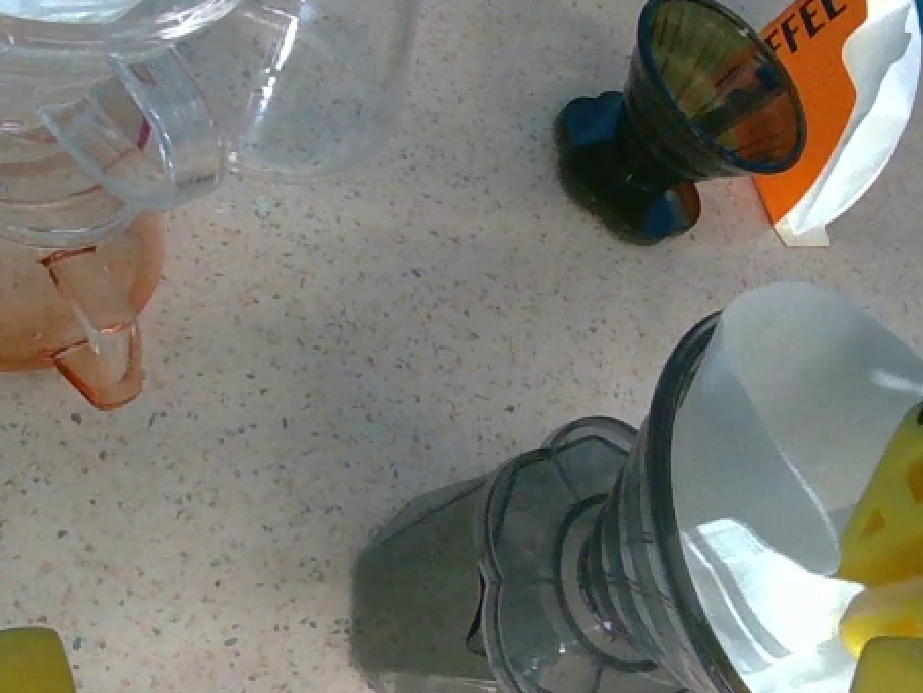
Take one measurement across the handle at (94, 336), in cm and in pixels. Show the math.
Real span ~ 4.5 cm
Endpoints: (85, 249), (102, 407)
Span in the image = sqrt((102 - 85)**2 + (407 - 249)**2) = 159 px
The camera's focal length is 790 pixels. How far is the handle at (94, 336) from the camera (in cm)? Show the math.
Depth = focal length * real span / span in the image = 790 * 4.5 / 159 = 22.4 cm
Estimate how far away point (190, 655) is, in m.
0.26
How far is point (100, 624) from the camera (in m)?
0.25
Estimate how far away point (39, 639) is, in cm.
8.8
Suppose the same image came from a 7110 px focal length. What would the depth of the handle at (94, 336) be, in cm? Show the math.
Depth = focal length * real span / span in the image = 7110 * 4.5 / 159 = 201.2 cm
